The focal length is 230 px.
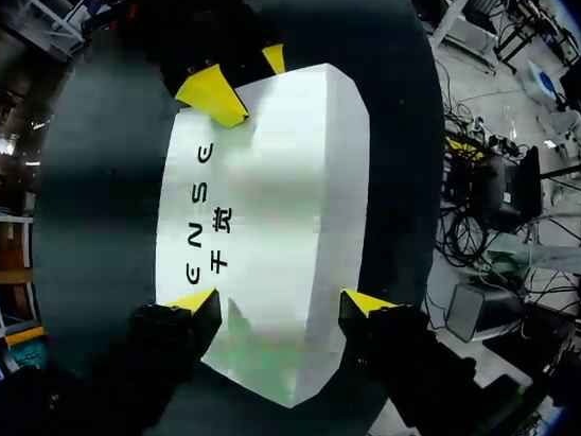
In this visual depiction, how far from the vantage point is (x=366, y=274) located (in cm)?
18.8

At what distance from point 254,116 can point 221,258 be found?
0.084 m

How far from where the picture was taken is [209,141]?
135 millimetres

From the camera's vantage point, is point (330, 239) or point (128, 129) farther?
point (128, 129)

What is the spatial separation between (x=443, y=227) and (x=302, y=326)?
0.952m

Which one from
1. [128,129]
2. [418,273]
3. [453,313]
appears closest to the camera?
[418,273]

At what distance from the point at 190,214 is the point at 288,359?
0.350ft

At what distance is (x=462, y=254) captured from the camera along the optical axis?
768 mm

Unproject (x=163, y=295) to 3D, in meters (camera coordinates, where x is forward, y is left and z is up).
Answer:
(0.153, 0.102, -0.064)

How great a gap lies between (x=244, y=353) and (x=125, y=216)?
0.204 m

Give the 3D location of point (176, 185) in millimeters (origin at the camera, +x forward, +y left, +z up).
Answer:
(150, 84, 24)

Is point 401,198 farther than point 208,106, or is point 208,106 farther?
point 401,198

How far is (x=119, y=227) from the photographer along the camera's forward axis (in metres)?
0.205

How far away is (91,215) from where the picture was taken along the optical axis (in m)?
0.209

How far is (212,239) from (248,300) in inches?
1.67

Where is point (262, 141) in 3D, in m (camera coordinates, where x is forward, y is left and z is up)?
(0.113, 0.015, 0.040)

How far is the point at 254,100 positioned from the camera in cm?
12.2

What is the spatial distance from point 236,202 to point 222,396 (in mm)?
237

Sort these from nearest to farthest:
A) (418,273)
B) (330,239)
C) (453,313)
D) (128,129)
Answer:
(330,239)
(418,273)
(128,129)
(453,313)

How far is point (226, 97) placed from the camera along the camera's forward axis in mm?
108

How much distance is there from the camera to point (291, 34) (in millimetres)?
197

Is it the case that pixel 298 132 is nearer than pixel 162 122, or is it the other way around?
pixel 298 132

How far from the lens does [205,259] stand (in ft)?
0.418
